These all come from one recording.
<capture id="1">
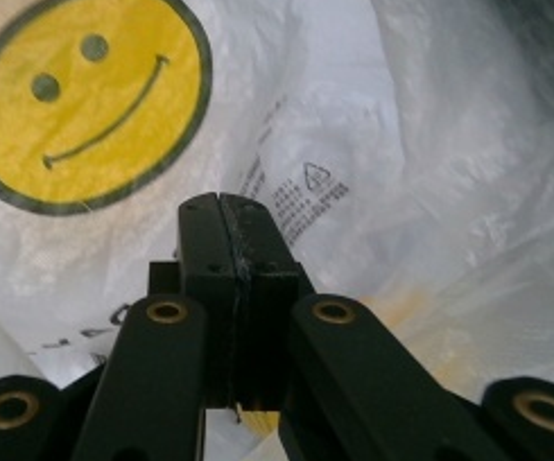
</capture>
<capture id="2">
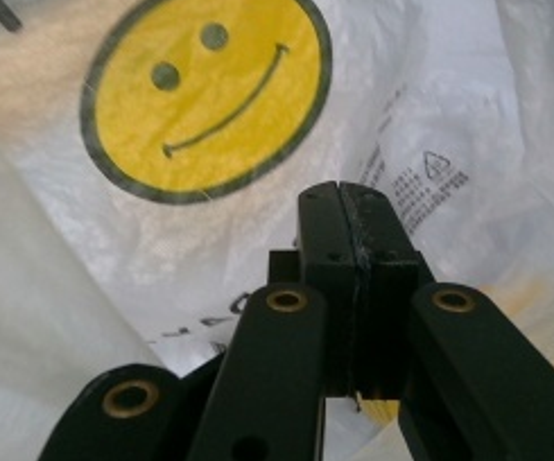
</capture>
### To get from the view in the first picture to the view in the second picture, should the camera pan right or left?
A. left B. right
A. left

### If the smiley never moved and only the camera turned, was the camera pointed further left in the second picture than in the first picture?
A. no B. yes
B. yes

